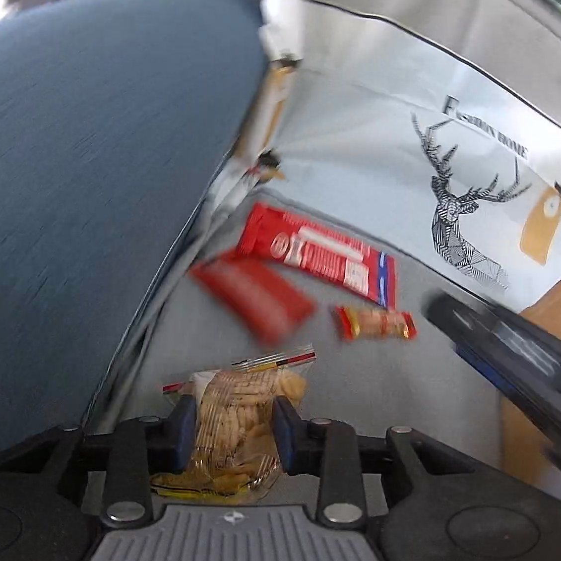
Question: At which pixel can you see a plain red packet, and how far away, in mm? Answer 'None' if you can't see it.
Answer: column 253, row 293, 257 mm

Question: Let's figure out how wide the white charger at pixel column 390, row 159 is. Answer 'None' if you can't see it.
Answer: None

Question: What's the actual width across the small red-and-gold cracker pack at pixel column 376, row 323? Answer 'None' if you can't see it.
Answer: About 23 mm

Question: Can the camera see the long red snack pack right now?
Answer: Yep

